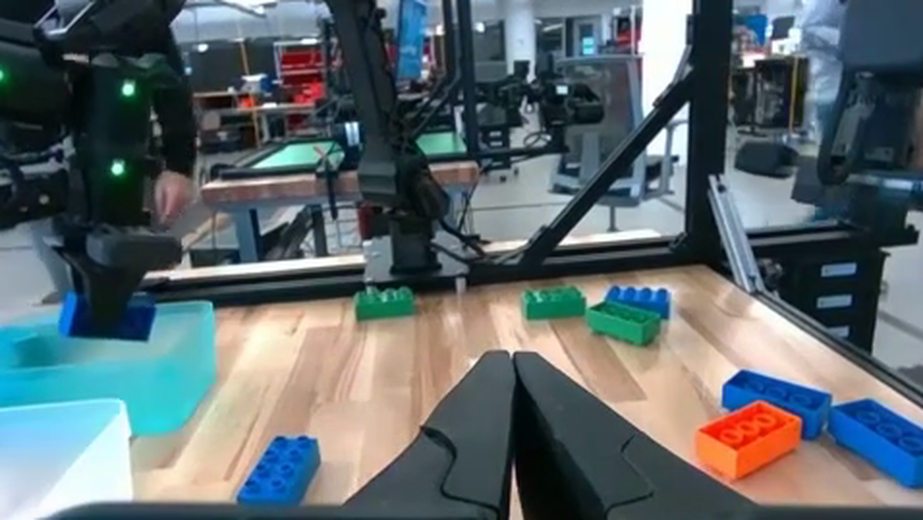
| farther from camera (the green block seen at (x=616, y=319) vs the blue block seen at (x=904, y=451)) | the green block |
| grip width for the orange block seen at (x=754, y=433) | 0.035 m |
| 3D distance between the blue block seen at (x=904, y=451) and the green block seen at (x=616, y=319) | 0.254 m |
